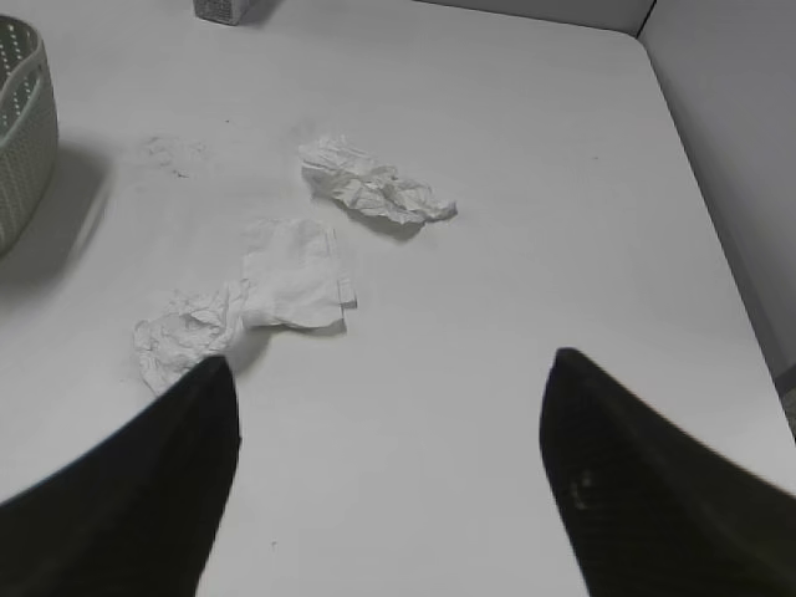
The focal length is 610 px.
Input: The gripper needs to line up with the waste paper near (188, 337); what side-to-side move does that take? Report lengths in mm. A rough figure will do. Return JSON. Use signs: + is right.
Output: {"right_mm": -111}
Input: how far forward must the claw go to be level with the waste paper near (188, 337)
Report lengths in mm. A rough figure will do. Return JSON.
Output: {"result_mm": 199}
